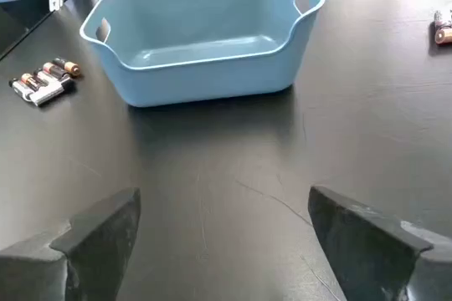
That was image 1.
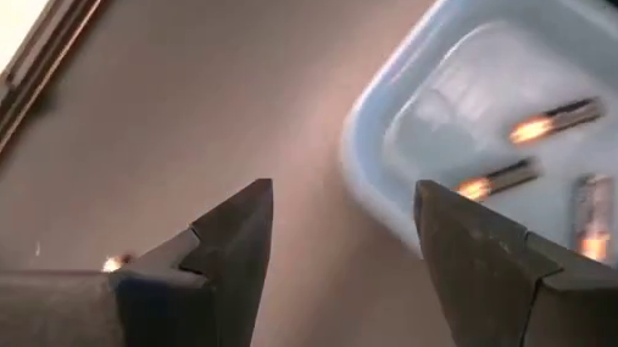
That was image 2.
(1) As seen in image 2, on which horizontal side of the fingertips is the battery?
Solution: right
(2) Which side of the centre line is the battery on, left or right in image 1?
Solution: left
